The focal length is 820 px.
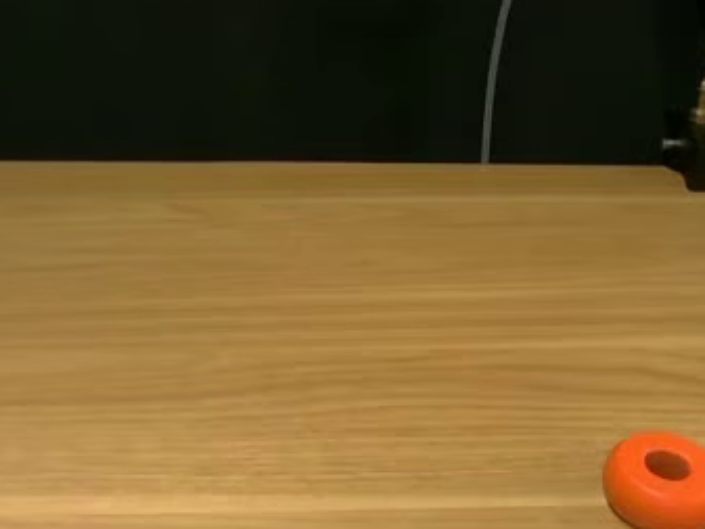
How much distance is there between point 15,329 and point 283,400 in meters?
0.15

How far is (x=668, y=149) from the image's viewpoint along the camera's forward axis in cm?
59.6

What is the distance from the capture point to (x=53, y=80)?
26.74 inches

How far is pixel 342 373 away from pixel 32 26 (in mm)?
443

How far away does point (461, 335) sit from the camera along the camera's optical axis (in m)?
0.41

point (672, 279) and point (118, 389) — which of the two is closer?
point (118, 389)

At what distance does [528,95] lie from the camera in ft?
2.27

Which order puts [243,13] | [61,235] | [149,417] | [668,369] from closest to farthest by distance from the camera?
[149,417], [668,369], [61,235], [243,13]

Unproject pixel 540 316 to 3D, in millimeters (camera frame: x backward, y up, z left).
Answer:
(-426, -28, -99)

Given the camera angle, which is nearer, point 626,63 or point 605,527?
point 605,527

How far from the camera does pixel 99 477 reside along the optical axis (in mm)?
317

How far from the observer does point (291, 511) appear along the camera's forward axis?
302 millimetres

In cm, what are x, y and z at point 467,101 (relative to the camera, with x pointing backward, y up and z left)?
(-69.7, 13.7, -9.8)

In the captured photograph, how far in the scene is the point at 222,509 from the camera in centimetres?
30.3

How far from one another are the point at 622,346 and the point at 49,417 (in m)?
0.27

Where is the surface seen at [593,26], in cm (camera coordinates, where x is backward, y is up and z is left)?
(-66.4, 19.2, -19.5)

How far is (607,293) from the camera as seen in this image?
17.70 inches

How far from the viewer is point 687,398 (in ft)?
1.20

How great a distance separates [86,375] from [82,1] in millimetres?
386

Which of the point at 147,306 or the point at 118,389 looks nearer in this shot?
the point at 118,389

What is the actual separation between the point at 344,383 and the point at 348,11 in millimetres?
385

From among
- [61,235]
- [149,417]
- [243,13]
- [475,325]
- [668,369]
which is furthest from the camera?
[243,13]

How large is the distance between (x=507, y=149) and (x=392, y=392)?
1.298ft
